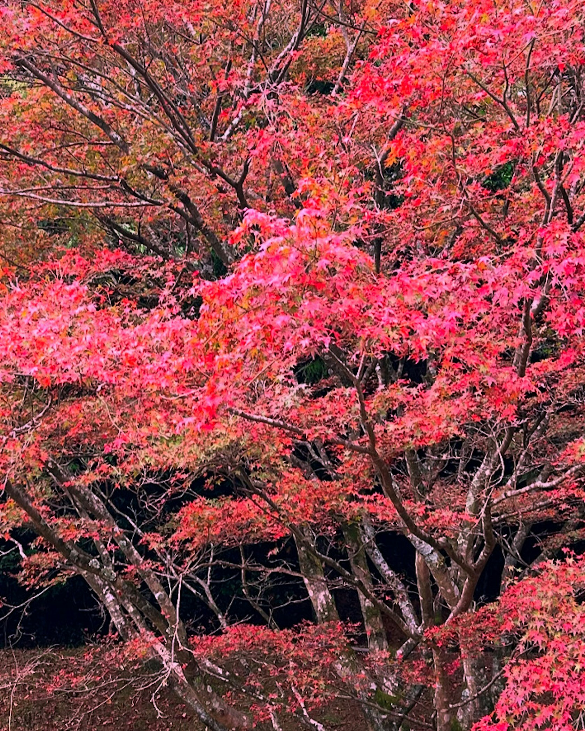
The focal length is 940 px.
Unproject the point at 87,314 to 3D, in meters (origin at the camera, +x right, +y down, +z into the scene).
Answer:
(-1.17, -0.29, 5.21)

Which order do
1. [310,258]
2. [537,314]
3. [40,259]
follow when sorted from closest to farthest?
[310,258] → [537,314] → [40,259]

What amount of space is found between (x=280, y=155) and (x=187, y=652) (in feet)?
11.5

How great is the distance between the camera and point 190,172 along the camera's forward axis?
6690 millimetres

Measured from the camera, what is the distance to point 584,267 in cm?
482

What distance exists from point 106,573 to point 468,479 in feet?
9.67

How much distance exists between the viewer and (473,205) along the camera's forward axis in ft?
19.3

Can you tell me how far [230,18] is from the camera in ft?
22.1

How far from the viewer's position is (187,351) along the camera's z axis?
4.68 m

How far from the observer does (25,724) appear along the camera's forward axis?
8685 mm

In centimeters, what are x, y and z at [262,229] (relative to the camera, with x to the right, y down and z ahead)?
(-15, -64, 440)

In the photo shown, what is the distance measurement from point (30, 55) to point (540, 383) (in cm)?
406

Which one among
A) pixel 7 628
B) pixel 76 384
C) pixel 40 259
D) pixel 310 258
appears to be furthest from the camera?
pixel 7 628

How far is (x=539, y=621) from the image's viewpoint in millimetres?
5545

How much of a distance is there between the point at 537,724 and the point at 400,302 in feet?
9.33

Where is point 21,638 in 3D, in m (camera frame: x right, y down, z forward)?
(-2.95, 2.97, 9.98)

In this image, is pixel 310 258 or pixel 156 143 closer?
pixel 310 258

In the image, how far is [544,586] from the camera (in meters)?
5.80

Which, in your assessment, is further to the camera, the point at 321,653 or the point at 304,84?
the point at 304,84

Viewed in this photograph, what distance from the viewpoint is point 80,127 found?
7.14 m

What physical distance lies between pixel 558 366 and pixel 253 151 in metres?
2.34

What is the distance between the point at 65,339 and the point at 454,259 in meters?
2.84
